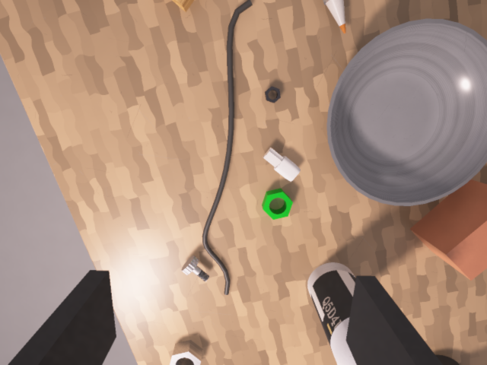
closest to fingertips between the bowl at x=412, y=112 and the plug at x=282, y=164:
plug
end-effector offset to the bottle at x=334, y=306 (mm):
right by 84, down by 120, forward by 145
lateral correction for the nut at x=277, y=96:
right
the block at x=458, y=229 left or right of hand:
right
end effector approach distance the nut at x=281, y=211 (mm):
199
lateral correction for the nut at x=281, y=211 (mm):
right by 43
